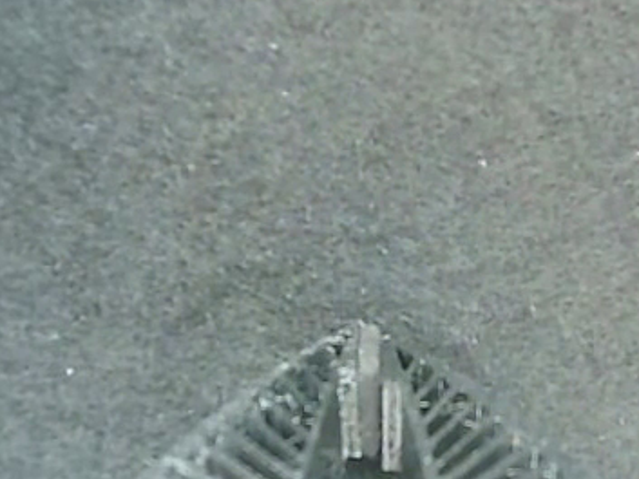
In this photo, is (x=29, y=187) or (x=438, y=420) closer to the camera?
(x=438, y=420)

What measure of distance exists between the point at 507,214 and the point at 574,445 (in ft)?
0.13

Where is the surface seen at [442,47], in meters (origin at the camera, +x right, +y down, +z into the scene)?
(0.018, -0.028, 0.117)

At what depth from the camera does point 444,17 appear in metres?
0.12

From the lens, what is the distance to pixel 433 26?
11.7 centimetres

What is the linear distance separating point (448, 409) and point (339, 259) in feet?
0.10

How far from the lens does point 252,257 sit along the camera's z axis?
0.423ft

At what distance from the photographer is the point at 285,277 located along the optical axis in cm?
12.9

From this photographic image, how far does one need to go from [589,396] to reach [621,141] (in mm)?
40

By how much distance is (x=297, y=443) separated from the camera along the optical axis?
10.3 centimetres

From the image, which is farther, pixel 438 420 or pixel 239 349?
pixel 239 349

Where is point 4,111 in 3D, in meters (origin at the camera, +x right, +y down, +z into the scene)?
(-0.047, -0.019, 0.130)

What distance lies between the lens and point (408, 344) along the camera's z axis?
0.13 m

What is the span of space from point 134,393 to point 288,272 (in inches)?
1.25

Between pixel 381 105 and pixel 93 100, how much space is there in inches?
1.70

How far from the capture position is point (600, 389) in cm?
12.5

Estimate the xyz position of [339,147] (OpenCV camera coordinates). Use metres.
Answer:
(0.003, -0.014, 0.123)

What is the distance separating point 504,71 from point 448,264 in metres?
0.03

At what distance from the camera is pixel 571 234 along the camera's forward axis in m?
0.12

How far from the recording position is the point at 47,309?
13.5 cm
